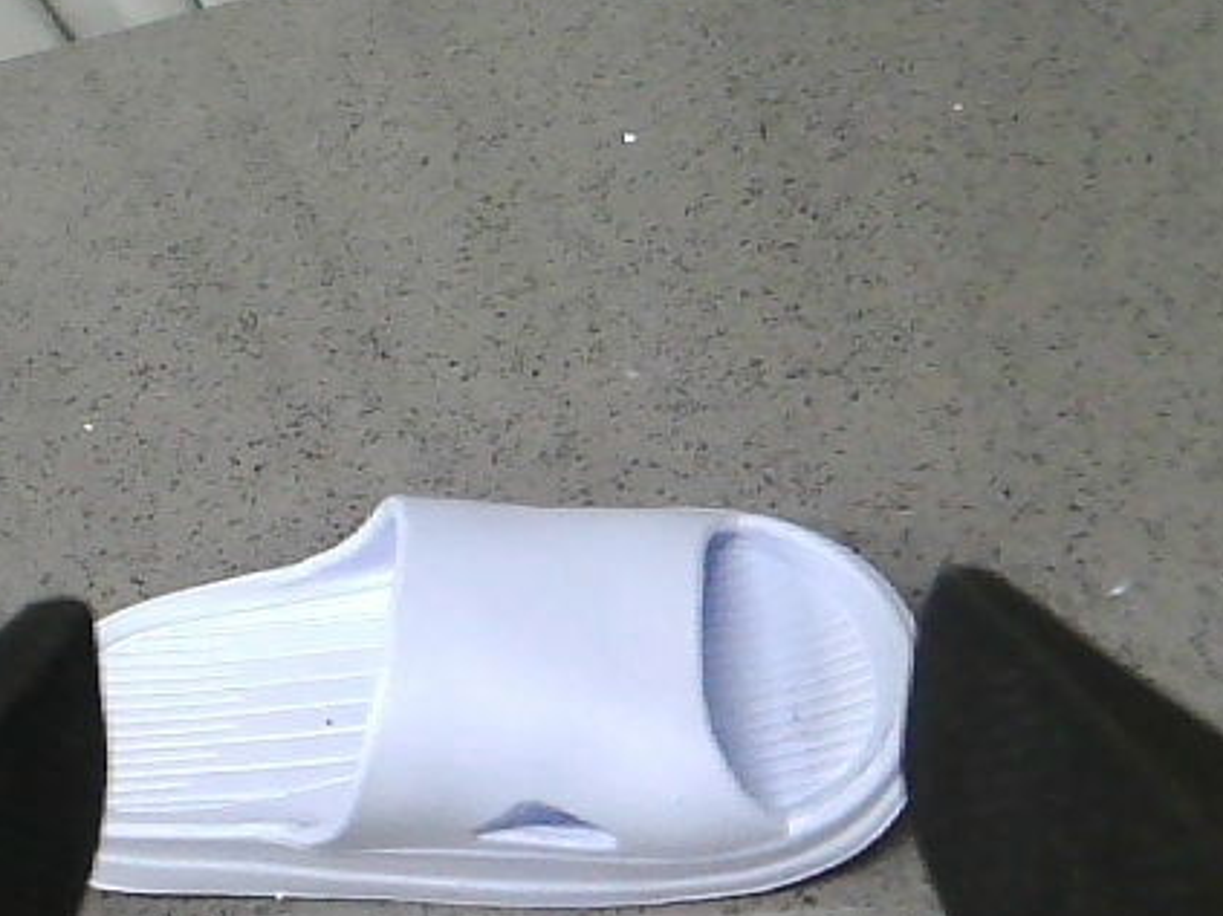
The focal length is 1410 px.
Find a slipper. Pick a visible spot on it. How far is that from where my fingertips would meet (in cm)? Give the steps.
Where the fingertips would meet: at (519, 686), depth: about 11.7 cm
Slipper: at (484, 706), depth: about 32.1 cm
Ahead = object depth - fingertip depth = 32.1 - 11.7 = 20.4 cm
Right of the fingertips: about -0.7 cm
Down from the fingertips: about 6.0 cm
Total distance = sqrt(ahead^2 + right^2 + down^2) = sqrt(20.4^2 + (-0.7)^2 + 6.0^2) = 21.3 cm
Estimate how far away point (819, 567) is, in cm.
35.2
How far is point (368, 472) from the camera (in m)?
0.456
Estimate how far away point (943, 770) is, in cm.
10.9
